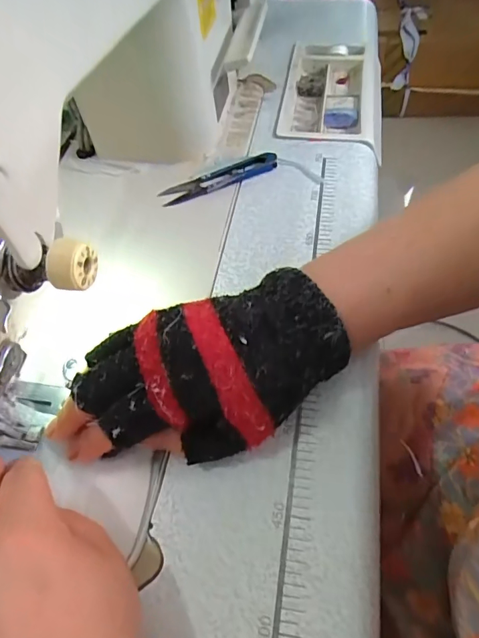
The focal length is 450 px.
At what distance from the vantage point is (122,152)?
40.9cm

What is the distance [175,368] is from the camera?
0.217 metres

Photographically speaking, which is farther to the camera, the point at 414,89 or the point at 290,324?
the point at 414,89

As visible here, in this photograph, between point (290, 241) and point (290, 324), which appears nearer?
point (290, 324)

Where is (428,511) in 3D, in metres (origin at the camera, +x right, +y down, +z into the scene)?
(0.170, 0.173, 0.403)

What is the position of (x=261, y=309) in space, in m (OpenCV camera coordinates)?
(0.012, -0.005, 0.243)

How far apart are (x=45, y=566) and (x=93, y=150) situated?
1.167 ft

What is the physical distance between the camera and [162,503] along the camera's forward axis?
23.9 cm

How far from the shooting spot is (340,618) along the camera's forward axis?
0.205 metres

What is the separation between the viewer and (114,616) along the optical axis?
17.5cm

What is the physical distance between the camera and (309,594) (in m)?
0.210

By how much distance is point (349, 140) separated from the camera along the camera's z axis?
0.409 metres

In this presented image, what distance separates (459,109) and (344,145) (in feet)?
5.054

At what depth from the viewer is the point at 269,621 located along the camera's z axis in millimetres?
205

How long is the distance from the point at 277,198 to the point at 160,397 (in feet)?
0.724

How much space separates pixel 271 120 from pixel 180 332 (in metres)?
0.302

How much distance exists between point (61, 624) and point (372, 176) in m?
0.377

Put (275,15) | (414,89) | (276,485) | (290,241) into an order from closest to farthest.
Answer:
(276,485) < (290,241) < (275,15) < (414,89)

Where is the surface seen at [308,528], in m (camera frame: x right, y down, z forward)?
(0.035, 0.107, 0.227)

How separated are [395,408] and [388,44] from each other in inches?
55.74

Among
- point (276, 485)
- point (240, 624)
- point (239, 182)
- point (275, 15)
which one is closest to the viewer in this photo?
point (240, 624)

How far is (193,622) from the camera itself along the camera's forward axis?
0.206 metres

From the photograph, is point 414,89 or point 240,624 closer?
point 240,624
